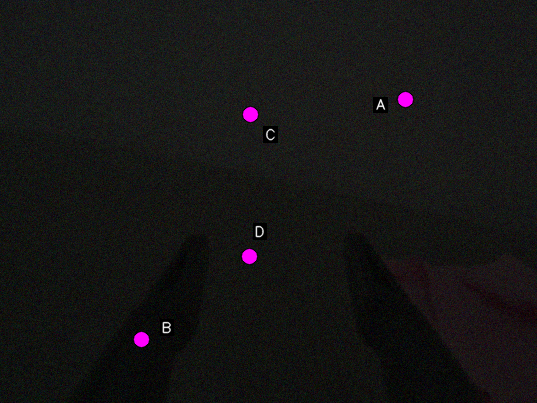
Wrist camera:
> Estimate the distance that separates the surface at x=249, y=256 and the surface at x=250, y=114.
0.328 metres
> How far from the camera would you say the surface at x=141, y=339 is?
0.070 metres
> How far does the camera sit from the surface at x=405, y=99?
0.540 metres
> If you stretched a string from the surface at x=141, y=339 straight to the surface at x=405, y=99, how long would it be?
0.562 metres
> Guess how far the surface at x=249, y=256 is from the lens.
0.294 metres
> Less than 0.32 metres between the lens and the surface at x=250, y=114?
no
